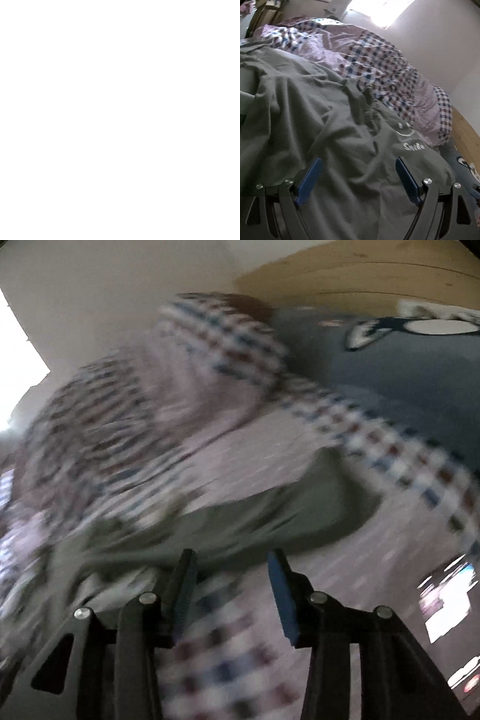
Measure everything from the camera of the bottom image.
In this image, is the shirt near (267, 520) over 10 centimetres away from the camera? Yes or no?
yes

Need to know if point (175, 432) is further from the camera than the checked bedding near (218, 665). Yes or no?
yes

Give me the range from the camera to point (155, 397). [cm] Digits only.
64.7

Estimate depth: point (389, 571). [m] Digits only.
0.196

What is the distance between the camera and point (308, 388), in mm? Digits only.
540

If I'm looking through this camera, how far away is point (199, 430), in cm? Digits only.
58.3

